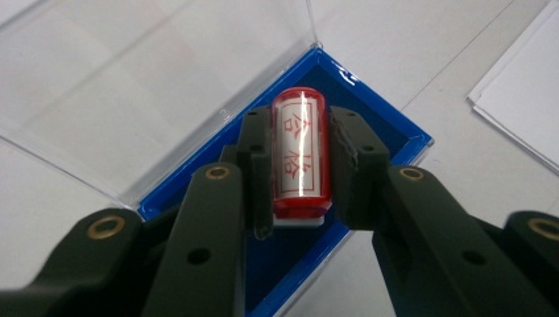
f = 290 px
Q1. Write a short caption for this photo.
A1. Gripper holding a red cylinder over a blue box

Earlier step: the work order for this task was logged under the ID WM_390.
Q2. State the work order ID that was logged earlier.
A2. The work order ID logged earlier was WM_390.

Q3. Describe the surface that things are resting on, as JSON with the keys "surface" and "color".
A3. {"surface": "flat tabletop", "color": "white"}

Q4. From where this photo was taken, how far away is the red stamp at (301, 157)? Reply in plain English.
A4. It's roughly 10.1 cm from the lens.

Q5. For the spot at (347, 45) and the spot at (223, 200), whose distance to the camera is larger? Reply in plain English.
A5. Looks like the spot at (347, 45).

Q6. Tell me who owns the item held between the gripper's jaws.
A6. I can't tell who owns it from the photo.

Q7. Now find how far the spot at (74, 102) is from the red stamp at (301, 157). Reply in plain English.
A7. My estimate is 15.8 cm.

